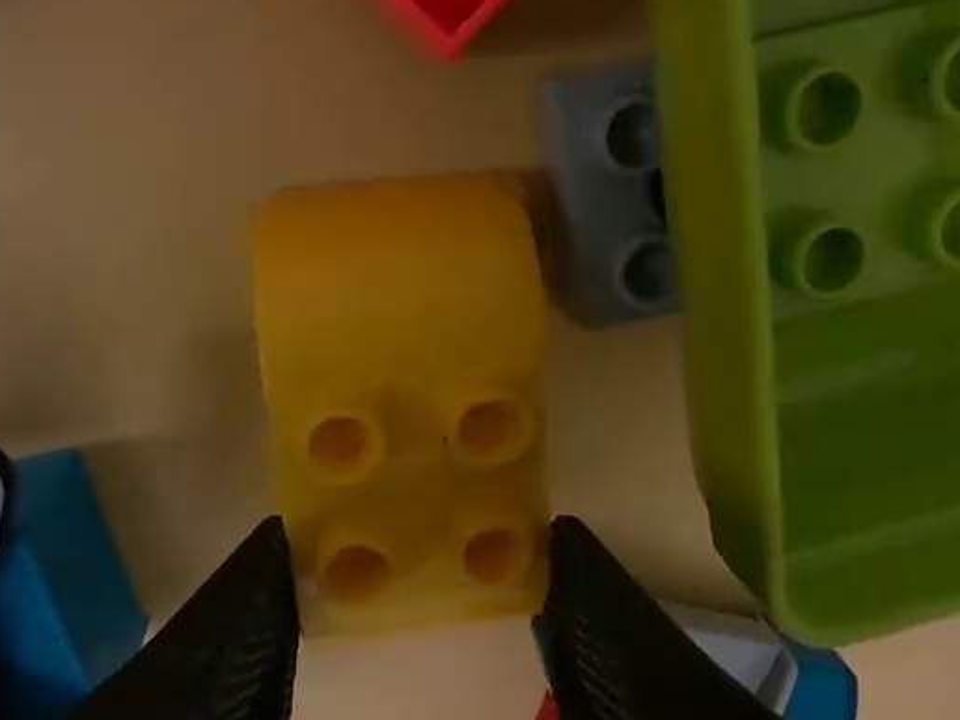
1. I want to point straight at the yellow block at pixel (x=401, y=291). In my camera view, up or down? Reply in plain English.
In the picture, up.
